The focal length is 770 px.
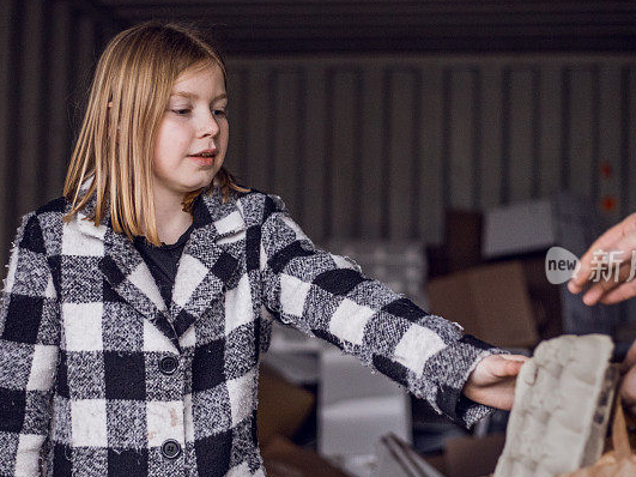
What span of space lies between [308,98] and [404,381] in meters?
3.70

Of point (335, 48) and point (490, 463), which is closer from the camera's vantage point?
point (490, 463)

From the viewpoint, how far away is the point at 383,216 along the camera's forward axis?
4.68m

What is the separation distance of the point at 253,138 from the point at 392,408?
6.38 ft

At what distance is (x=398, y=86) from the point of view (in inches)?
184

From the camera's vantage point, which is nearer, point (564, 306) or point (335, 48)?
point (564, 306)

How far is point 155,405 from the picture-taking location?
4.25ft

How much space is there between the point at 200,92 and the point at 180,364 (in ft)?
1.68

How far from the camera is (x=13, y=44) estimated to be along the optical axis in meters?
3.22

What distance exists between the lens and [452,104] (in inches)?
182

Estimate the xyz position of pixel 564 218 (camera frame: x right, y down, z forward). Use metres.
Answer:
(1.25, -0.10, 3.87)

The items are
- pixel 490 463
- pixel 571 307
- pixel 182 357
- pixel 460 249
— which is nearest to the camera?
pixel 182 357

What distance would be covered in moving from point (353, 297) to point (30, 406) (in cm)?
61

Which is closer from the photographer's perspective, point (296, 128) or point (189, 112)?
point (189, 112)

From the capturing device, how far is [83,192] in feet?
4.78

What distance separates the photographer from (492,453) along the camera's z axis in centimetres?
272

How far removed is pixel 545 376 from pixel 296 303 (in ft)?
1.69

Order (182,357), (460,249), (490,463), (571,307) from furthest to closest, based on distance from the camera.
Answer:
(460,249), (571,307), (490,463), (182,357)

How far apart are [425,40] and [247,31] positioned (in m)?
0.99

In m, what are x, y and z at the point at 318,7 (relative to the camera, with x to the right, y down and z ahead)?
(0.00, -1.15, 3.87)

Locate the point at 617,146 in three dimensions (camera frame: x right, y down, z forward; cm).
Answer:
(177, -54, 453)

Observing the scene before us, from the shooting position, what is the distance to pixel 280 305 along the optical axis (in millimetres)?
1380

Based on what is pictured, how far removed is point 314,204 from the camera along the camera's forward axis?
4715 mm
